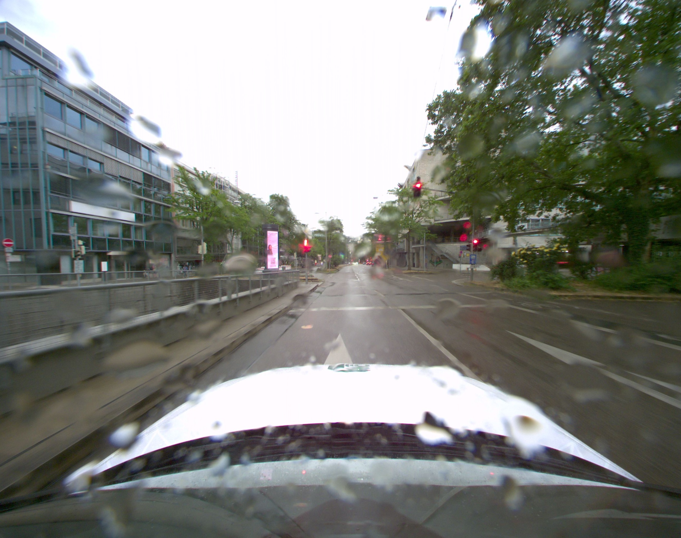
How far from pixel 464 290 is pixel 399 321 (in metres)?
8.91

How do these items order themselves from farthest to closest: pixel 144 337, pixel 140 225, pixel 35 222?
1. pixel 140 225
2. pixel 35 222
3. pixel 144 337

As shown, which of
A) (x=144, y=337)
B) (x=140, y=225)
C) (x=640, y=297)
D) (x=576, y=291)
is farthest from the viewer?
(x=140, y=225)

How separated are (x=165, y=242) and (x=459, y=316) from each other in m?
37.6

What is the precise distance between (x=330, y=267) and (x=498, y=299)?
148 ft

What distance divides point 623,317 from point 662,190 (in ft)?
50.3

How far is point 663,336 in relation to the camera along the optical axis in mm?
4928

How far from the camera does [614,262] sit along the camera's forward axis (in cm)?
2109

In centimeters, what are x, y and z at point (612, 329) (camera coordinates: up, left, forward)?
(-131, -577, 550)

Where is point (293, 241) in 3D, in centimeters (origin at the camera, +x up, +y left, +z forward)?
(789, 1607, 7947)

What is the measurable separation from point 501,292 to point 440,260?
37.4 meters

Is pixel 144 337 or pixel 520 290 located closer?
pixel 144 337

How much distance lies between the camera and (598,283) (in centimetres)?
1222

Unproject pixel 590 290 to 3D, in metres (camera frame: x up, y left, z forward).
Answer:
(-1.00, -10.67, 11.10)

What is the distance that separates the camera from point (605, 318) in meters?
6.60

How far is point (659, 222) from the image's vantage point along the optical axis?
17738 millimetres

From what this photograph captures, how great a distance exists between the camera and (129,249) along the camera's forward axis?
27.5m

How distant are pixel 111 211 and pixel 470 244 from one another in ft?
158

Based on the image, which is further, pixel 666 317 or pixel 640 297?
pixel 640 297

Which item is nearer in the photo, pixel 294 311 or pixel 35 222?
pixel 294 311

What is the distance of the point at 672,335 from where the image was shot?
502 centimetres

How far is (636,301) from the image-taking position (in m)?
8.96

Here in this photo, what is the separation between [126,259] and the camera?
2792cm
